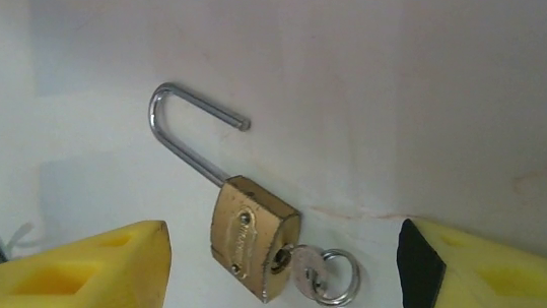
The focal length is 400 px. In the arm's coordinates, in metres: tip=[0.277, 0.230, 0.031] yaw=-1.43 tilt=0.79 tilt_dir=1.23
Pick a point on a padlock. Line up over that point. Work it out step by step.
Padlock: at (255, 226)
Spot straight below the gripper: (336, 214)
Gap right in the picture ≈ -0.021 m
Gap up in the picture ≈ -0.006 m
Picture right, in the arm's axes = (cos(yaw), sin(yaw)) = (cos(-1.43), sin(-1.43)) = (0.140, -0.990)
Picture up, in the arm's axes = (-sin(yaw), cos(yaw)) = (0.990, 0.140)
Move = gap right × picture right + gap up × picture up = -0.021 × (0.140, -0.990) + (-0.006) × (0.990, 0.140) = (-0.009, 0.020) m
Goal = tip + move = (0.277, 0.230) + (-0.009, 0.020) = (0.268, 0.250) m
Length of the move = √((-0.009)² + 0.020²) = 0.022 m
Lined up before moving (within 0.02 m)? 0.022 ≥ 0.02, so no
